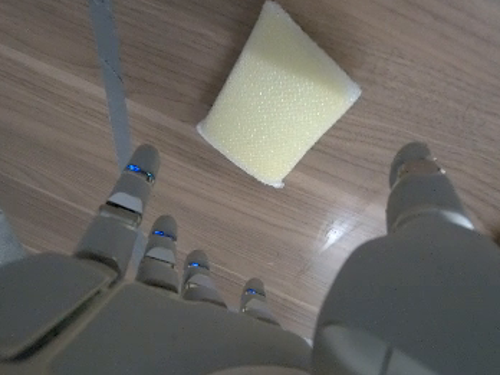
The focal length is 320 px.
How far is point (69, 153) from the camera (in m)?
0.330
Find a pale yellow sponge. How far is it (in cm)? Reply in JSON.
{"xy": [289, 92], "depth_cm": 20.0}
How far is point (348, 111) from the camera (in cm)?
21.9
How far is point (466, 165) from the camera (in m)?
0.220
